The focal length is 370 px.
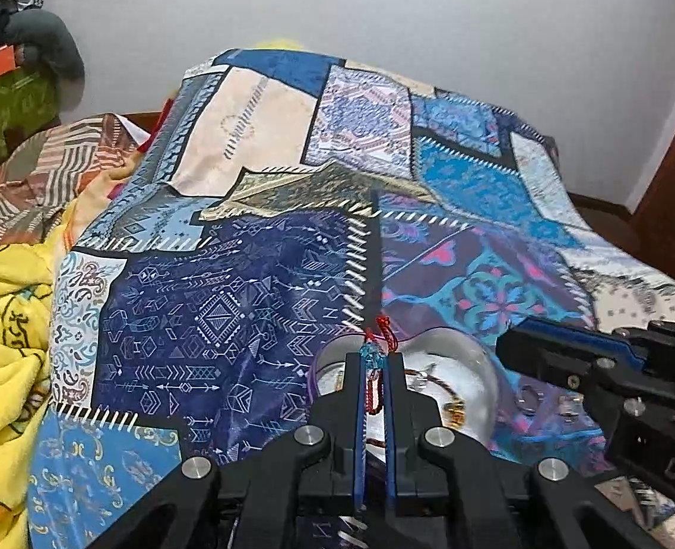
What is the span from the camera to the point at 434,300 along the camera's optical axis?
24.9 cm

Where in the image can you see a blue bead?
(374, 352)

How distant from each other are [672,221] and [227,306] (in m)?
2.215

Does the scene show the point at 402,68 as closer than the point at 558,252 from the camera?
No

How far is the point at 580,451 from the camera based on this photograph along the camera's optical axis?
0.598 feet

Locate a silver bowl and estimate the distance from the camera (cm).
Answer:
(465,372), 18.6 cm

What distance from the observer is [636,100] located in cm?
124.6

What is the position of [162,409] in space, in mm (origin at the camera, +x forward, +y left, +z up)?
(196, 109, -82)

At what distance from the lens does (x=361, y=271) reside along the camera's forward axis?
0.837ft

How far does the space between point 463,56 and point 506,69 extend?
0.660 ft

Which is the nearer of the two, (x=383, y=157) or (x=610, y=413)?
(x=610, y=413)

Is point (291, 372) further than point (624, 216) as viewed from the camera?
No

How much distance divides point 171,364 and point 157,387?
0.061ft

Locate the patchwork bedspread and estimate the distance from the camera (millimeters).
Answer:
(234, 306), 217 millimeters

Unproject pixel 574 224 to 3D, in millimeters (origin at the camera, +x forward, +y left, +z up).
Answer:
(537, -411, 89)

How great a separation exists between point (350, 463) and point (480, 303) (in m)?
0.204

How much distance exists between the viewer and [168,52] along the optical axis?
3.627ft

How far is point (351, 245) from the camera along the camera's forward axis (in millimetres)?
275

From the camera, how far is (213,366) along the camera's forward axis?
20.4cm

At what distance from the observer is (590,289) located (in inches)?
11.08
